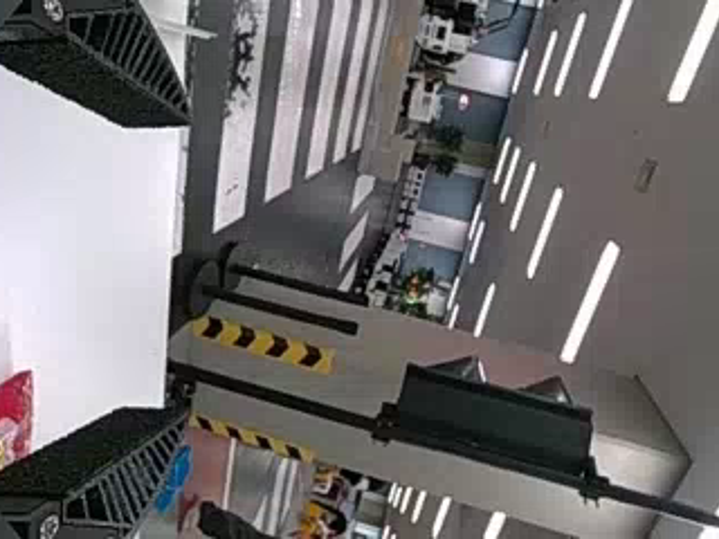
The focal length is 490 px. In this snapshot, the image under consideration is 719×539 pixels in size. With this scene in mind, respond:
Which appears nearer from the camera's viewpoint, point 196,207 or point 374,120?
point 196,207

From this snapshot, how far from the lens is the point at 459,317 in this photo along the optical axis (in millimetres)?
12219

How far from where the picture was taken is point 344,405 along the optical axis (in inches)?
107.27

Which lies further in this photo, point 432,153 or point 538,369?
point 432,153

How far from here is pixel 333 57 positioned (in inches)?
157.81

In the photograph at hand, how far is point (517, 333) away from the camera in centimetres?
649.1

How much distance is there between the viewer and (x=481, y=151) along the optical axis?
15.017 metres

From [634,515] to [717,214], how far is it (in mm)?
1750

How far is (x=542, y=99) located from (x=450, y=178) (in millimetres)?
6416

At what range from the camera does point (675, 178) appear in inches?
130.46

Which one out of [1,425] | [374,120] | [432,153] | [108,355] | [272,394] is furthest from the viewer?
[432,153]

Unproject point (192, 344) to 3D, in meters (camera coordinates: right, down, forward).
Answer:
(-0.935, 0.422, 2.755)

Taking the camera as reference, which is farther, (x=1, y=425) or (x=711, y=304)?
(x=711, y=304)

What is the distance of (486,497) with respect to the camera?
2721 millimetres

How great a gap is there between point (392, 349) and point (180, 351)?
46.77 inches

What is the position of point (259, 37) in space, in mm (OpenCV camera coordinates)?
(-528, -1237, 2585)

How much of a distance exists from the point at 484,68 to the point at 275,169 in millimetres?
13011

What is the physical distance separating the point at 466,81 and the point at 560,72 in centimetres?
694.1

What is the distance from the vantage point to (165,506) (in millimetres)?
2819

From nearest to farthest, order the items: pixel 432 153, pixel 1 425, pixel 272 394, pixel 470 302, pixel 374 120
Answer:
1. pixel 1 425
2. pixel 272 394
3. pixel 374 120
4. pixel 470 302
5. pixel 432 153

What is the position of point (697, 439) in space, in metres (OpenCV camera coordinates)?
(1.710, 0.860, 2.396)

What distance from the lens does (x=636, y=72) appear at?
457.9 cm

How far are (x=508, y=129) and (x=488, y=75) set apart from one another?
249.6 cm
